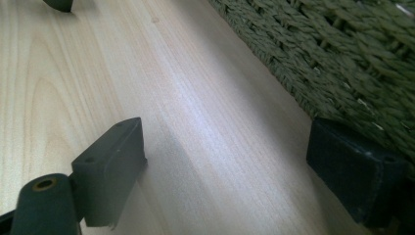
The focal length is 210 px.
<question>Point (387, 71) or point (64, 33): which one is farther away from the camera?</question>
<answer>point (64, 33)</answer>
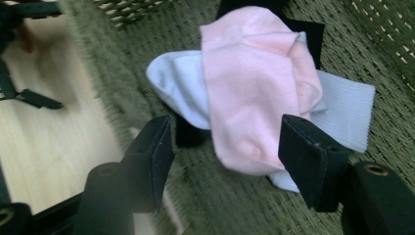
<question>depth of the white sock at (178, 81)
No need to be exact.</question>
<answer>about 8 inches</answer>
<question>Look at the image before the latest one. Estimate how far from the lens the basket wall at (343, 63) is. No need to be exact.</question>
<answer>about 3 inches</answer>
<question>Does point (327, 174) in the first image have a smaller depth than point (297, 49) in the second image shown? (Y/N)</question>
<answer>Y</answer>
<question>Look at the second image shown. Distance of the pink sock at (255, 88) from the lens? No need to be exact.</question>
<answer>about 7 inches</answer>
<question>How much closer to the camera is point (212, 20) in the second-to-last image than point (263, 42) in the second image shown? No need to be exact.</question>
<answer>2 inches</answer>
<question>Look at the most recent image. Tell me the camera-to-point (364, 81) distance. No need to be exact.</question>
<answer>about 9 inches</answer>
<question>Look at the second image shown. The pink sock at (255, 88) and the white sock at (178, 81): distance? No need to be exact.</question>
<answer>about 3 inches</answer>
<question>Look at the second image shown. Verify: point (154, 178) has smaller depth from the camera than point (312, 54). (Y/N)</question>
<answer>Y</answer>
